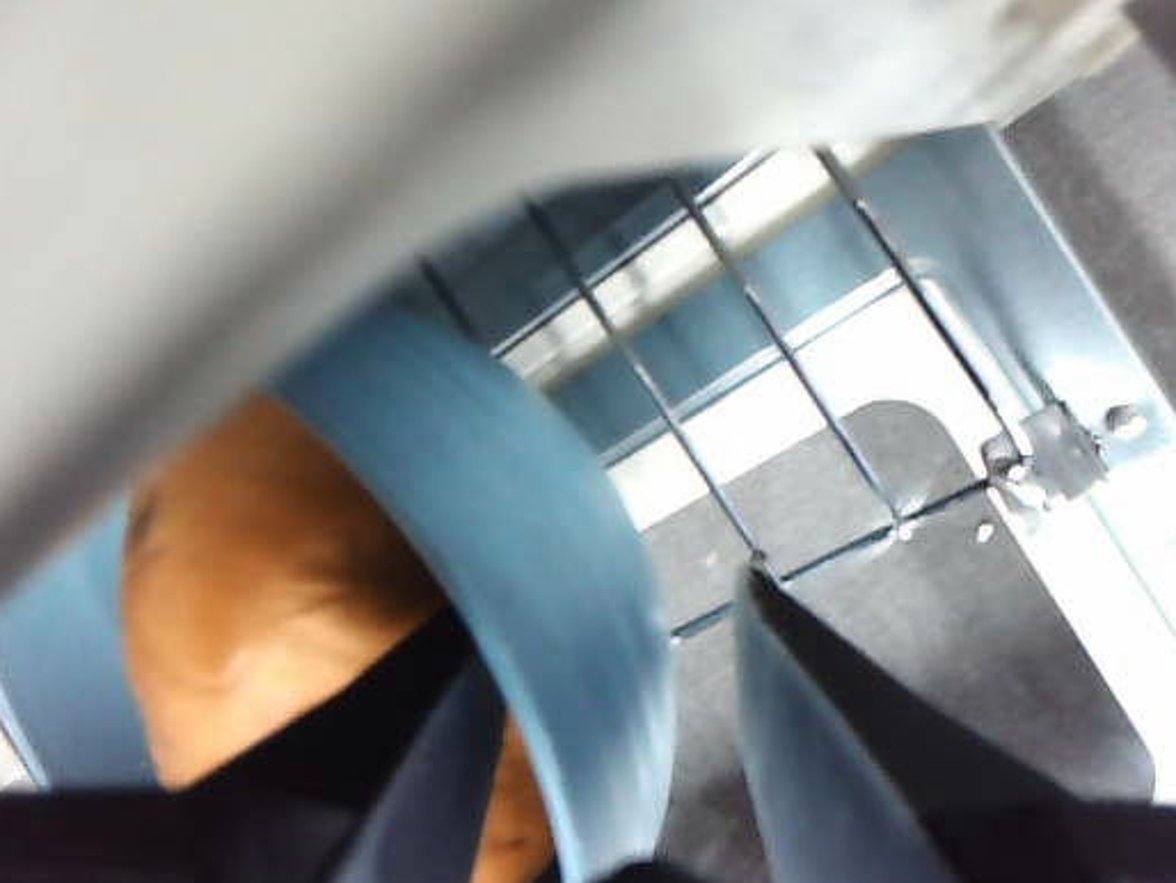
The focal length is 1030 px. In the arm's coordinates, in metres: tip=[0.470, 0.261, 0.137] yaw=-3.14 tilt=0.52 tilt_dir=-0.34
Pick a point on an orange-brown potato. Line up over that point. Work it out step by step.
Orange-brown potato: at (273, 579)
Going straight down, the gripper lands at: (632, 593)
Offset right in the image ≈ -0.034 m
Offset up in the image ≈ 0.005 m
Image right, in the arm's axes = (cos(yaw), sin(yaw)) = (cos(-3.14), sin(-3.14)) = (-1.000, -0.002)
Image up, in the arm's axes = (-sin(yaw), cos(yaw)) = (0.002, -1.000)
Move = offset right * image right + offset up * image up = -0.034 * (-1.000, -0.002) + 0.005 * (0.002, -1.000) = (0.034, -0.005) m
Goal = tip + move = (0.470, 0.261) + (0.034, -0.005) = (0.504, 0.256) m
Distance to move = sqrt(0.034^2 + (-0.005)^2) = 0.034 m
Lined up already (within 0.02 m)? 0.034 >= 0.02, so no
